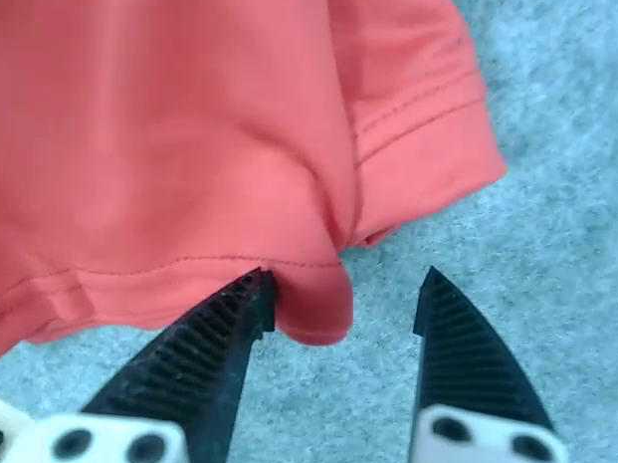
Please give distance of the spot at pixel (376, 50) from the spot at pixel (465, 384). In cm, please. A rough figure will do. My estimate is 8 centimetres.
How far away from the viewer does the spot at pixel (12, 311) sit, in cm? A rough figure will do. 16 centimetres or so.
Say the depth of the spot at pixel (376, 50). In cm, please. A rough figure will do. It's about 11 centimetres away.
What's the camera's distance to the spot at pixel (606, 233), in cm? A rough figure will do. 15 centimetres from the camera.
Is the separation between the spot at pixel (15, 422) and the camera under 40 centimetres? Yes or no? Yes
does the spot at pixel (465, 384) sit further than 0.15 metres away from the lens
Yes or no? No
